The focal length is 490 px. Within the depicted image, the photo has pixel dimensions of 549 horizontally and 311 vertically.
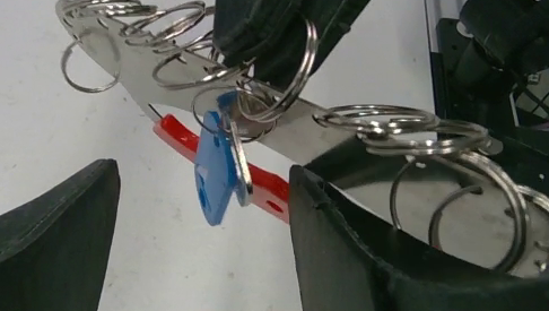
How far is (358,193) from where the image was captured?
117mm

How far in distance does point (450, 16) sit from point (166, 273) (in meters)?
0.473

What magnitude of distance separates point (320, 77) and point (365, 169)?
463mm

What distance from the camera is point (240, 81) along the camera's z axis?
10.8cm

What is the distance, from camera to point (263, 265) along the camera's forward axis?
44.9 cm

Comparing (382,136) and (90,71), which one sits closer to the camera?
(382,136)

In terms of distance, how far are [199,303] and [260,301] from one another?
53 millimetres

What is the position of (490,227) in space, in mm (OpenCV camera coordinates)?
(44, 14, 106)

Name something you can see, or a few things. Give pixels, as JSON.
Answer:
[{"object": "keyring", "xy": [215, 166]}]

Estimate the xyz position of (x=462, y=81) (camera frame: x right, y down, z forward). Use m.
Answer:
(0.203, -0.081, 0.553)

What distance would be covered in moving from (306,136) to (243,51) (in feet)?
0.082

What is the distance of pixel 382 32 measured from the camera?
0.613 metres

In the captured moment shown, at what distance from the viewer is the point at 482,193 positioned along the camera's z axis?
105mm

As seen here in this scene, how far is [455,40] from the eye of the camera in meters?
0.603

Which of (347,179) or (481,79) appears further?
(481,79)

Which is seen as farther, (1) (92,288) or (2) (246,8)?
(1) (92,288)

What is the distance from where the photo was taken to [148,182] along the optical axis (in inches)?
18.62

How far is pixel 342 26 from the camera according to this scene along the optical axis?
0.103 metres
